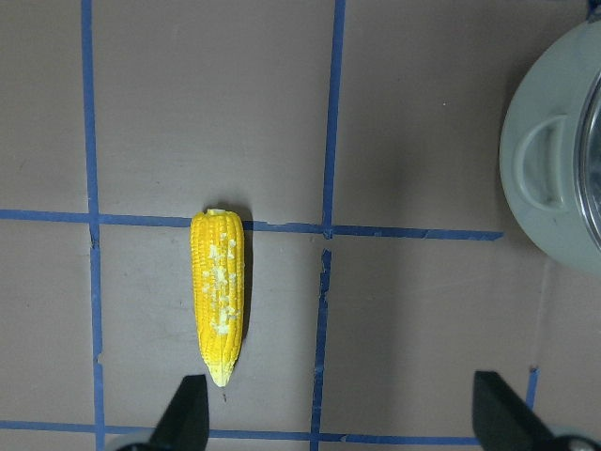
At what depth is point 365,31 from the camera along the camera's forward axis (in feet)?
1.368

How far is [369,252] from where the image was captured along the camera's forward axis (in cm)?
45.4

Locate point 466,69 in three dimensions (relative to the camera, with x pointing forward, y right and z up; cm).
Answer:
(42.5, 15.9, 15.4)

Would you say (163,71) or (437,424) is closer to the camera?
(163,71)

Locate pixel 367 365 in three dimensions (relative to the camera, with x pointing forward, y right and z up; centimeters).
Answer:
(47.6, 7.1, -15.1)

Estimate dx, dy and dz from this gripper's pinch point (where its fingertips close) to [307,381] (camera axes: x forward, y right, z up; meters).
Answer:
(0.318, -0.007, -0.113)

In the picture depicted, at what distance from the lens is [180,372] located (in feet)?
1.555

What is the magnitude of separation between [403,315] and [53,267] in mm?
370

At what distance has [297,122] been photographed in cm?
43.0

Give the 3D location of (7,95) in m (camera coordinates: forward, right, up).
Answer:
(0.420, -0.286, 0.128)

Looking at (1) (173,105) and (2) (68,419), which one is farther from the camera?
(2) (68,419)

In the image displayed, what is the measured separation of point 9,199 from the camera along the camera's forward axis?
1.434 ft

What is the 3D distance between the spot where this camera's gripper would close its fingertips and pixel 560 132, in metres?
0.266

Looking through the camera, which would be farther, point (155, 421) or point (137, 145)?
point (155, 421)

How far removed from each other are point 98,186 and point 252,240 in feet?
0.534

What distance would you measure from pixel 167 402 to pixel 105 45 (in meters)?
0.374

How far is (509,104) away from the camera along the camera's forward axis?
1.415 ft

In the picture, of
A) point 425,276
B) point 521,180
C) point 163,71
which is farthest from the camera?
point 425,276

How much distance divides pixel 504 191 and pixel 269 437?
1.188 feet

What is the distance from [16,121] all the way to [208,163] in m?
0.190

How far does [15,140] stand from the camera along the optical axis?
0.427m

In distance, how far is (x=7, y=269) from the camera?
1.474ft

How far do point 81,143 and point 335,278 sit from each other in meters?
0.289

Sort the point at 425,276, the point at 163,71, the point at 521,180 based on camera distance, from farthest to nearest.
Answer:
the point at 425,276 > the point at 163,71 > the point at 521,180

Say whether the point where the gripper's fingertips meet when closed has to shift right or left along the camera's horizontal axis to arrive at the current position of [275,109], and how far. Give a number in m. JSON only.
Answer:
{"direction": "left", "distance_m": 0.039}

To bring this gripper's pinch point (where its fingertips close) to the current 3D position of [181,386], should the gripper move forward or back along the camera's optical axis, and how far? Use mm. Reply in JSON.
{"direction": "back", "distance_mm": 24}

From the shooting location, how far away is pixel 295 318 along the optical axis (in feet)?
1.528
